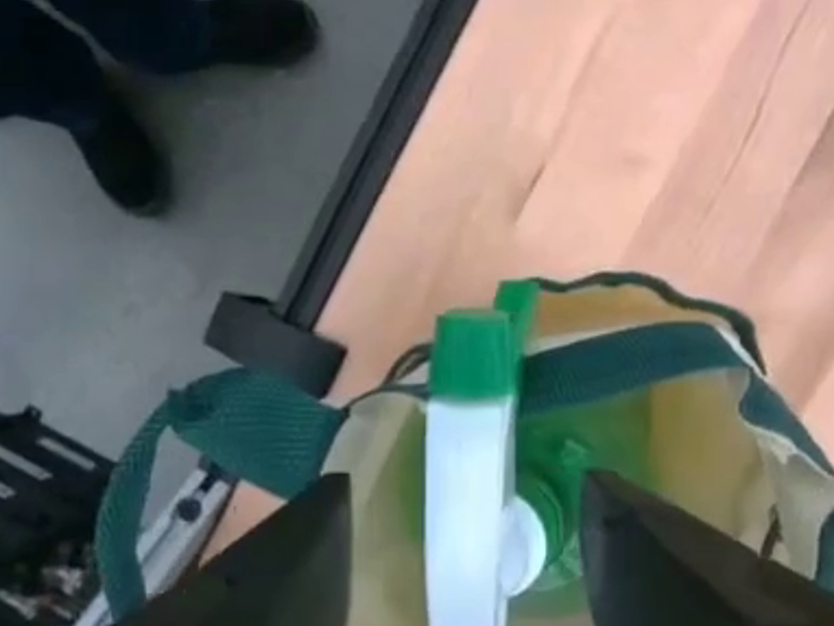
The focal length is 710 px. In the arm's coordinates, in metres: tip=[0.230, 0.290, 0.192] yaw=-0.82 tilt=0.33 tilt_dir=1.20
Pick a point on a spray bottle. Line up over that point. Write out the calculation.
Spray bottle: at (470, 526)
Spot straight below the gripper: (473, 490)
Error right in the picture ≈ 0.000 m
Error up in the picture ≈ -0.006 m
Picture right, in the arm's axes = (cos(yaw), sin(yaw)) = (cos(-0.82), sin(-0.82)) = (0.682, -0.731)
Picture up, in the arm's axes = (-sin(yaw), cos(yaw)) = (0.731, 0.682)
Move = error right × picture right + error up × picture up = 0.000 × (0.682, -0.731) + (-0.006) × (0.731, 0.682) = (-0.004, -0.004) m
Target = tip + move = (0.230, 0.290) + (-0.004, -0.004) = (0.226, 0.286) m
Distance to move = √((-0.004)² + (-0.004)²) = 0.006 m
Lined up before moving (within 0.02 m)? 0.006 < 0.02, so yes
